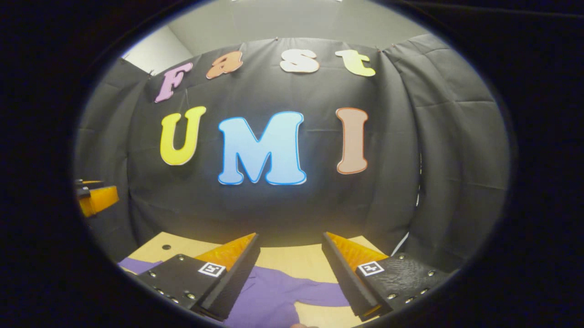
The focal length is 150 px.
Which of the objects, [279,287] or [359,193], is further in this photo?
[359,193]

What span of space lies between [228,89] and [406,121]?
90.8 cm

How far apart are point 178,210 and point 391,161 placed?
44.09 inches

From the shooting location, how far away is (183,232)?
2.080 ft

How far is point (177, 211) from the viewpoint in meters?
0.621

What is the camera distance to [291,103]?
0.548m

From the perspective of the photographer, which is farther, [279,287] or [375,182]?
[375,182]

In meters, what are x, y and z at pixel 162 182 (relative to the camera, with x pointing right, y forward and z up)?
(-0.650, 0.575, -0.028)

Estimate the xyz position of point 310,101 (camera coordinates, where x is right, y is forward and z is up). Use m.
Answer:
(0.097, 0.547, 0.363)

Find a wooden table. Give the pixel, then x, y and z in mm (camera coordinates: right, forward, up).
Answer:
(292, 260), at (18, 512, -368)

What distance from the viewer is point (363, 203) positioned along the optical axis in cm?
63.5

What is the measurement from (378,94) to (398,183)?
0.530 m

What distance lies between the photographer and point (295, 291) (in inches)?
12.22

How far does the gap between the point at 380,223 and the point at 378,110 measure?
652 mm

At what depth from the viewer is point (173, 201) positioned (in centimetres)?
60.9

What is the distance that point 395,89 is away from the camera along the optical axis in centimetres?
53.3

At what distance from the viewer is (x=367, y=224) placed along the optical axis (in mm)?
653
